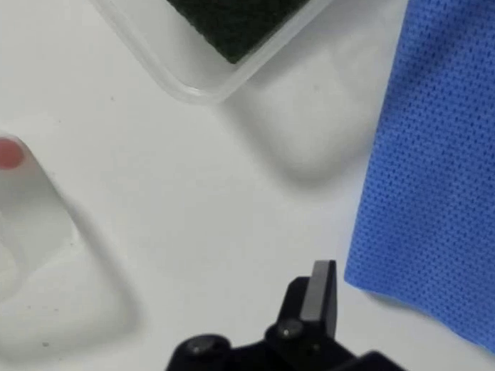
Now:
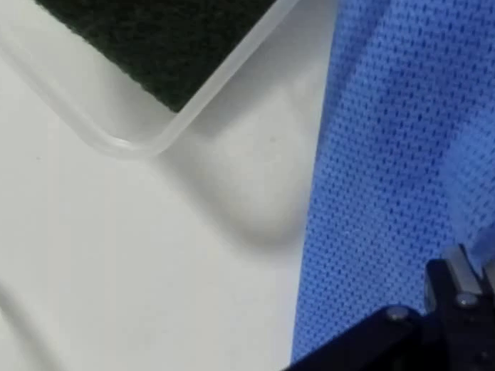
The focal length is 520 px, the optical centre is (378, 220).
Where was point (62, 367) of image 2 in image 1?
[129, 282]
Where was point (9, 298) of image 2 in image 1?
[86, 220]
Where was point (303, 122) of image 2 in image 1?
[344, 75]
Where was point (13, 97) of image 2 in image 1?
[93, 44]
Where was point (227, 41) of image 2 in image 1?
[282, 3]
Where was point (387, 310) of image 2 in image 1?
on the gripper
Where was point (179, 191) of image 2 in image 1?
[233, 133]
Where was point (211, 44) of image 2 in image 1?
[269, 5]
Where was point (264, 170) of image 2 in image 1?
[308, 117]
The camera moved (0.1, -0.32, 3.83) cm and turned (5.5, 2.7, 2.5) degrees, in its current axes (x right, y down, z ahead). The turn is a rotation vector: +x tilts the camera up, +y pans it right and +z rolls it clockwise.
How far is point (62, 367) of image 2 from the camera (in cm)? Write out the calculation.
Same point in image 1: (129, 282)
Lens distortion: small
With the camera's turn undone = (129, 282) rotated by (-5.5, -2.7, -2.5) degrees = (98, 347)
Shift in x = 98 − 62 = 36 px
Pixels from centre = 98 − 378 = -280 px
Depth = (focal length × move right − pixels from centre × move ahead) ÷ shift = (520 × 0.1 − (-280) × 3.83) ÷ 36 = (52 − (-1072.4)) ÷ 36 = 1124.4 ÷ 36 = 31.2 cm
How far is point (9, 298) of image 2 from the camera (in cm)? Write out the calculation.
Same point in image 1: (86, 220)
Lens distortion: small
With the camera's turn undone = (86, 220) rotated by (-5.5, -2.7, -2.5) degrees = (52, 285)
Shift in x = 52 − 9 = 43 px
Pixels from centre = 52 − 378 = -326 px
Depth = (focal length × move right − pixels from centre × move ahead) ÷ shift = (520 × 0.1 − (-326) × 3.83) ÷ 43 = (52 − (-1248.58)) ÷ 43 = 1300.58 ÷ 43 = 30.2 cm
